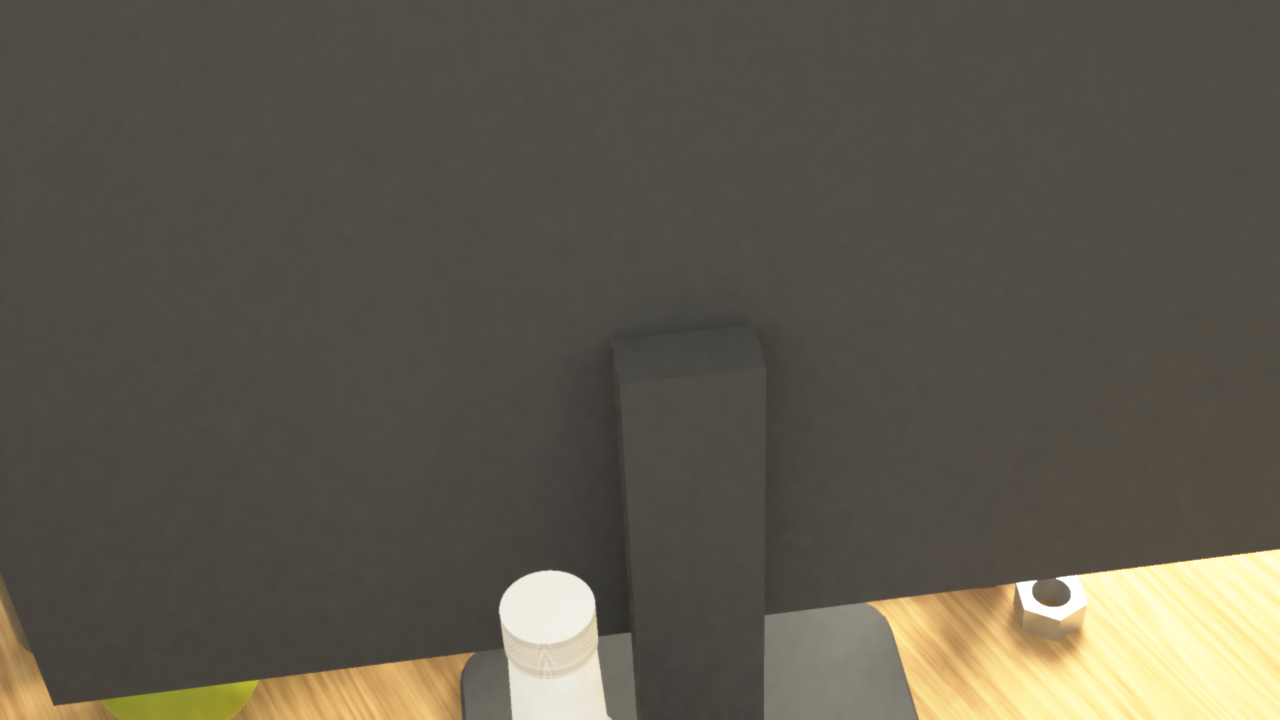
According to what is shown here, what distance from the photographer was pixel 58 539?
74.4cm

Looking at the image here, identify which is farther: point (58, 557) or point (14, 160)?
point (58, 557)

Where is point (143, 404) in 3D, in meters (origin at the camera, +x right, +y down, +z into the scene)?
(-0.187, 0.017, 0.704)

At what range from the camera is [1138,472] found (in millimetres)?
801

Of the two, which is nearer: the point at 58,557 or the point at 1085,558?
the point at 58,557

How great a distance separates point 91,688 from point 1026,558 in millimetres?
411

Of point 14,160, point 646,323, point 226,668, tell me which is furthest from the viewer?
point 226,668

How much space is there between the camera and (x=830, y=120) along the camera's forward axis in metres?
0.66

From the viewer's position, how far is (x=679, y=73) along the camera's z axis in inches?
25.10

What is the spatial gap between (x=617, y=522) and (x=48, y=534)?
22.8 centimetres

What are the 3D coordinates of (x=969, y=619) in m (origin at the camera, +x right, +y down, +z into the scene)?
(0.170, 0.134, 0.963)

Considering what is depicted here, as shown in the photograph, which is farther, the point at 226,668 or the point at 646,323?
the point at 226,668

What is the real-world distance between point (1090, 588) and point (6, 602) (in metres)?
0.56

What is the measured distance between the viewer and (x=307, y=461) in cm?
73.4

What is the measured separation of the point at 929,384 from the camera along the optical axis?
29.55 inches

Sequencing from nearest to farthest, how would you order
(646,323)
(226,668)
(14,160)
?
1. (14,160)
2. (646,323)
3. (226,668)

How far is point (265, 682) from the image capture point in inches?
37.44

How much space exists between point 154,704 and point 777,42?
1.500 ft

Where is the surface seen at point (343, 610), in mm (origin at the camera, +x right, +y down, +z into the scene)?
(-126, 106, 794)

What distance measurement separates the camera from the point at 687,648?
2.619 feet

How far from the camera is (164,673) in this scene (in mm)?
805

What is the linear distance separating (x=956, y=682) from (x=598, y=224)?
14.74 inches

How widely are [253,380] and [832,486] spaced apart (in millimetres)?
243
